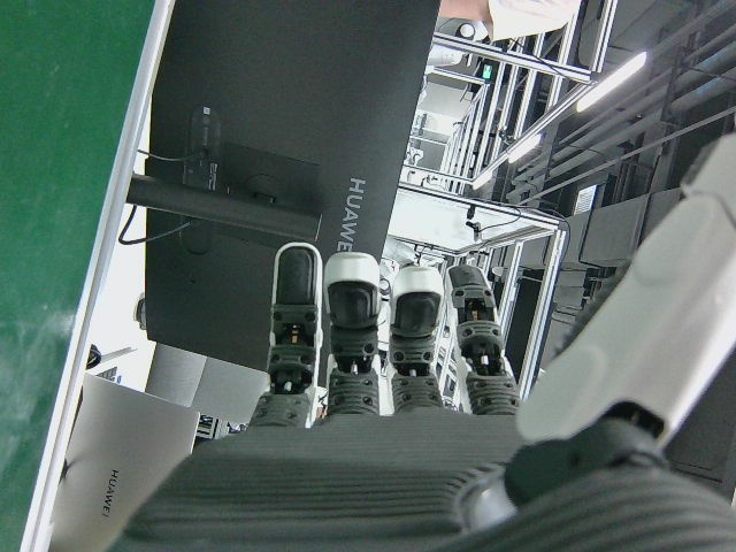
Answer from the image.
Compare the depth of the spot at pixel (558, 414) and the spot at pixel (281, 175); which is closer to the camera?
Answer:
That would be the spot at pixel (558, 414).
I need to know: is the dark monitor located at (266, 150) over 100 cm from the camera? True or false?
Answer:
False.
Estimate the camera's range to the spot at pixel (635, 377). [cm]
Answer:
I'd estimate 7.8 cm.
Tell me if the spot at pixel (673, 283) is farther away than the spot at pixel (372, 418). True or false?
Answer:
False.
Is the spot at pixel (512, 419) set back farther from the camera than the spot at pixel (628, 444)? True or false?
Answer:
True.
